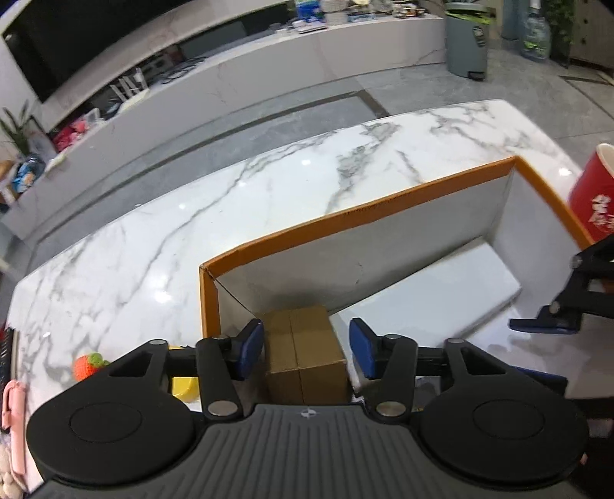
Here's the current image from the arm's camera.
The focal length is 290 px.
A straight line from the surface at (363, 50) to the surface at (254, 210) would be 1.279 meters long.
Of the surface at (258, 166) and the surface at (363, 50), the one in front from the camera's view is the surface at (258, 166).
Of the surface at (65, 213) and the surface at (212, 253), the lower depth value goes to the surface at (212, 253).
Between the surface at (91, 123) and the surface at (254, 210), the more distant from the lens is the surface at (91, 123).
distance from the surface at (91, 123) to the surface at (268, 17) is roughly 1.153 meters
